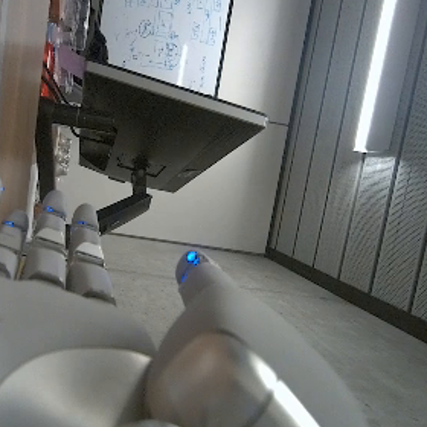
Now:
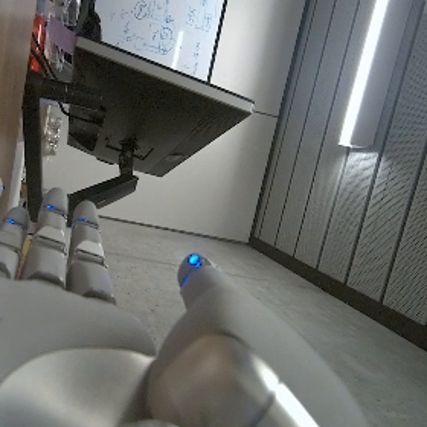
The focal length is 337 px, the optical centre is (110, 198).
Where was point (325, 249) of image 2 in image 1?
[346, 258]
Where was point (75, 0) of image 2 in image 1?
[83, 25]
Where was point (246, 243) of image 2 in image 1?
[263, 255]
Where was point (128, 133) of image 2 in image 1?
[139, 151]
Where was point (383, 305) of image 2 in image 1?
[412, 316]
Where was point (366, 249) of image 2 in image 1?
[390, 257]
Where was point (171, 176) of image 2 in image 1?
[184, 191]
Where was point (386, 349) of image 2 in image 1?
[419, 363]
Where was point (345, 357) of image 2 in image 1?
[376, 373]
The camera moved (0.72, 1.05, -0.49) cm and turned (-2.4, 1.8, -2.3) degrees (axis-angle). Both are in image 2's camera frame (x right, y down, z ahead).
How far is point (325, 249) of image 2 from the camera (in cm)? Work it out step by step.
In image 1: (346, 258)
Lens distortion: small, but non-square pixels can throw off triangulation
Estimated depth ≈ 183.9 cm
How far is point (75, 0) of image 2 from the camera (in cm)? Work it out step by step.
In image 1: (83, 25)
Lens distortion: small, but non-square pixels can throw off triangulation
Estimated depth ≈ 79.9 cm
